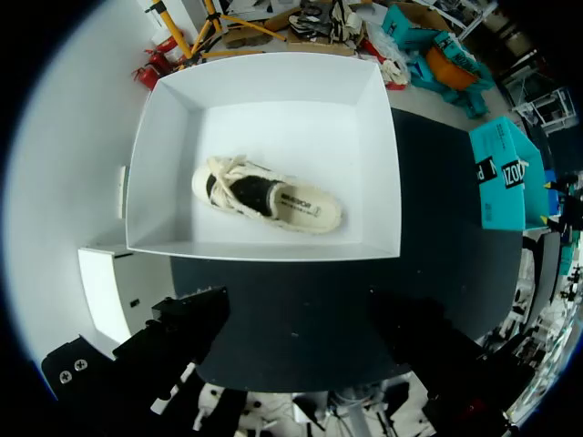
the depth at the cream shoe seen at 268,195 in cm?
26.3 cm
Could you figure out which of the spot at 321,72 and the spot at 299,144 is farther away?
The spot at 299,144
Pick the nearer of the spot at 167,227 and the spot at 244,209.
The spot at 244,209
